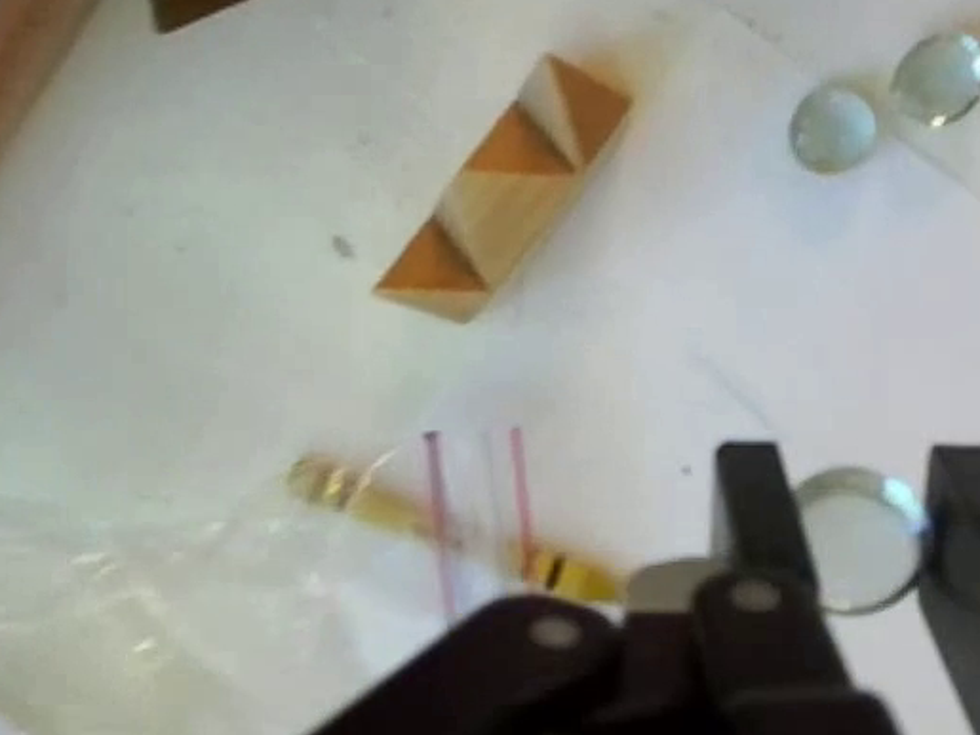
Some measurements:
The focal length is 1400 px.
Input: To reach the plastic bag near (90,663) from the image centre, should the gripper move away from or towards the image's left edge?
Output: Towards
Input: Where should a robot be, left or right of the plastic bag near (90,663), to push it away from the side edge of the picture it's nearest?
Output: Left
